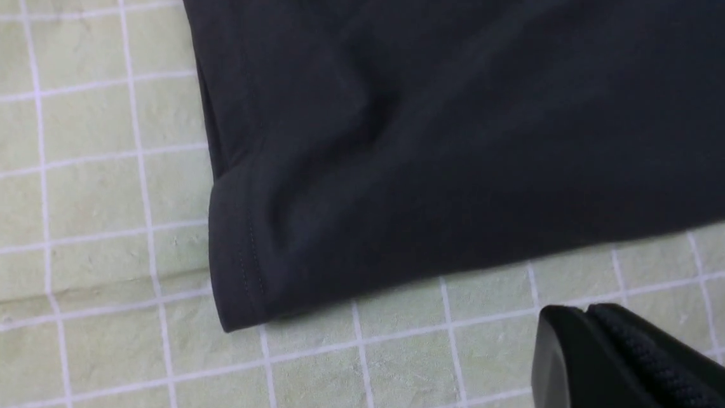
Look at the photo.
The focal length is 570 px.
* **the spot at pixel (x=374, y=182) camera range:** 29.8 cm
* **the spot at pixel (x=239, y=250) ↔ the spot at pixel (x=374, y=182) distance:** 7.7 cm
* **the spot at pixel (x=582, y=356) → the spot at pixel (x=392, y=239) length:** 19.8 cm
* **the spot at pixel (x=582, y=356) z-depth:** 9.6 cm
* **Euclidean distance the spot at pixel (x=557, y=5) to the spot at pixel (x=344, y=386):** 23.8 cm
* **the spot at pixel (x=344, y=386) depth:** 29.1 cm
